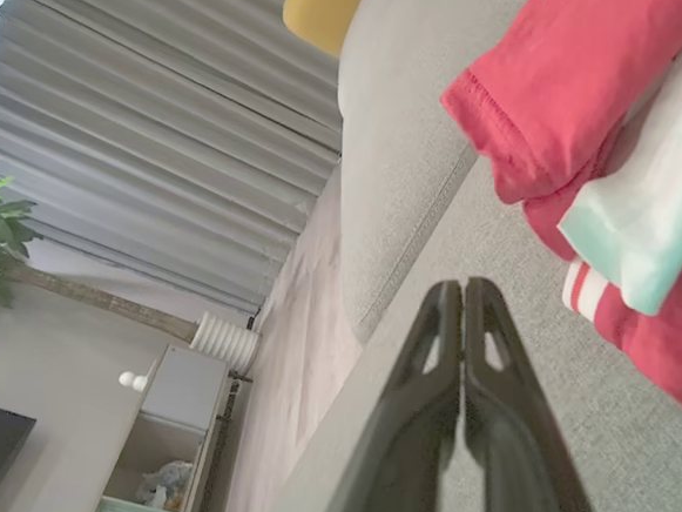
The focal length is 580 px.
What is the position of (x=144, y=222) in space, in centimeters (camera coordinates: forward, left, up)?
(408.9, 125.3, 22.0)

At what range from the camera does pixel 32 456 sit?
2.846 m

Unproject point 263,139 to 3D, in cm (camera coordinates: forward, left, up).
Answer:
(382.0, 47.5, 74.1)

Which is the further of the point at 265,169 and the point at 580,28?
the point at 265,169

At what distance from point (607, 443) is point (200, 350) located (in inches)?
130.26

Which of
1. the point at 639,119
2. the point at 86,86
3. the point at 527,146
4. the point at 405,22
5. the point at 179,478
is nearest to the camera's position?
the point at 639,119

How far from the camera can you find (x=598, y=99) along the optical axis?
0.476 ft

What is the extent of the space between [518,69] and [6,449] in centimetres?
304.1

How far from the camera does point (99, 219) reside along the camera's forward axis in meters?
4.093

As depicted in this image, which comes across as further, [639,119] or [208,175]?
[208,175]

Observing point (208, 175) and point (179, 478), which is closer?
point (179, 478)

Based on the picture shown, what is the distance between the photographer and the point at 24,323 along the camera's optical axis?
3477 millimetres

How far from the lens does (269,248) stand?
4.139 m

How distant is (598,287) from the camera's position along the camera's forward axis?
6.34 inches

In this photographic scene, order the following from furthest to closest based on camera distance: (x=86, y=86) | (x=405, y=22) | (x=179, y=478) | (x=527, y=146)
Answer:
(x=86, y=86)
(x=179, y=478)
(x=405, y=22)
(x=527, y=146)

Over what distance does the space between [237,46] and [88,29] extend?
820 millimetres

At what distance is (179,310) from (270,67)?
169.5 cm

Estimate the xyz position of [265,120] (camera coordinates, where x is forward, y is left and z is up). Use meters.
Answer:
(3.774, 0.455, 0.851)

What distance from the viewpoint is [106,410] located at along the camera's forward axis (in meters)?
3.210

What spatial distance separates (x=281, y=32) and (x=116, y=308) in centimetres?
185.0

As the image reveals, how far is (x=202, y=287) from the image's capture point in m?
4.283

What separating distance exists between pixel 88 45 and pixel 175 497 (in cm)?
255.3

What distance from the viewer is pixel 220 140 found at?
12.595 feet
